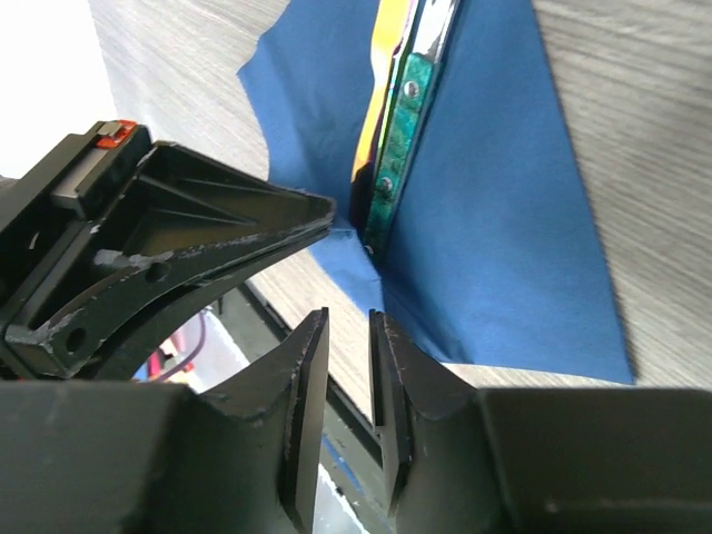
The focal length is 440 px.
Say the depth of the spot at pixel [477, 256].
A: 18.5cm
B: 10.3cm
A
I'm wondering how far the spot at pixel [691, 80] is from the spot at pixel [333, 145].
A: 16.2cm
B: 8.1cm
A
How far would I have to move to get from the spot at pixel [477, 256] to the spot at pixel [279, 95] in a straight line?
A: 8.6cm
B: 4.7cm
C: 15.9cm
C
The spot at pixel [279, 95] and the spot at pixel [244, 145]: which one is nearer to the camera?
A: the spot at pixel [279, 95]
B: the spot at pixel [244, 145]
A
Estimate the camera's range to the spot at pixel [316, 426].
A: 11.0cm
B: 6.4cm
A
